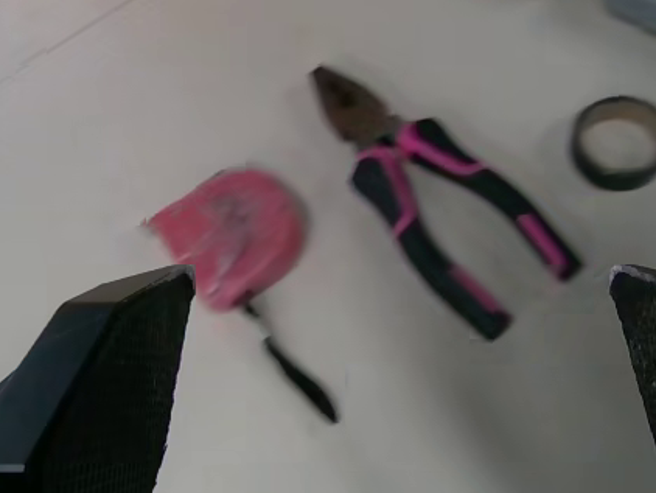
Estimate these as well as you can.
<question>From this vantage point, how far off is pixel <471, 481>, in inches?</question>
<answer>8.4 in</answer>
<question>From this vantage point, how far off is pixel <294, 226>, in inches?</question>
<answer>10.3 in</answer>
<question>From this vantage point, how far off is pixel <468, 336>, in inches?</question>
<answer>9.4 in</answer>
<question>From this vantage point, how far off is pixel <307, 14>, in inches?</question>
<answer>13.2 in</answer>
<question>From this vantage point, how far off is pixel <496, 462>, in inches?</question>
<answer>8.5 in</answer>
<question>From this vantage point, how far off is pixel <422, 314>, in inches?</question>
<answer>9.7 in</answer>
